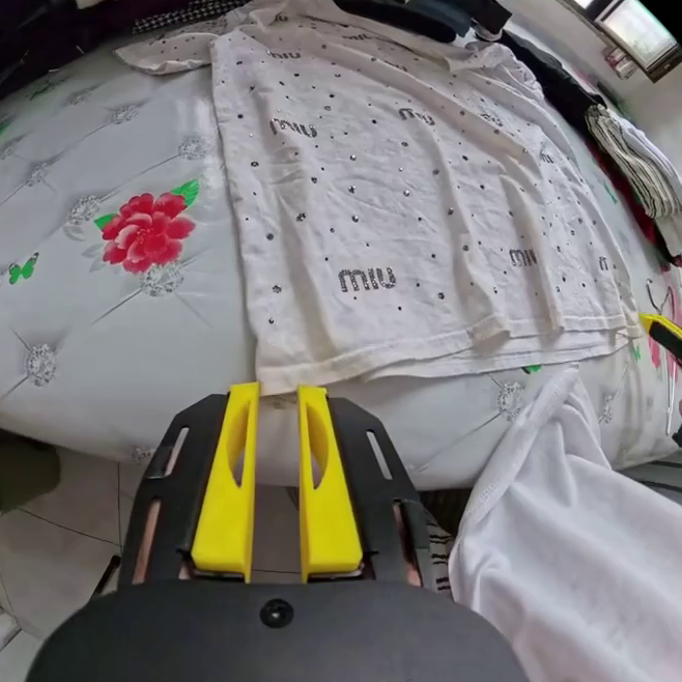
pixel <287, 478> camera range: 18 centimeters
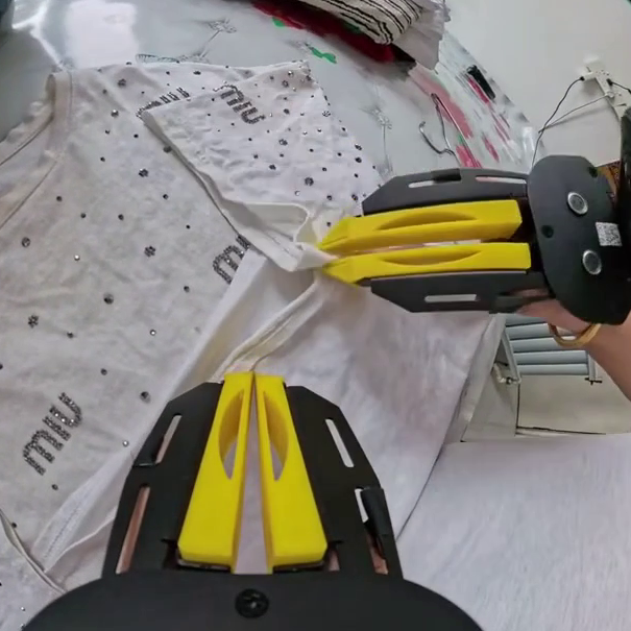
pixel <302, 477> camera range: 7 centimeters
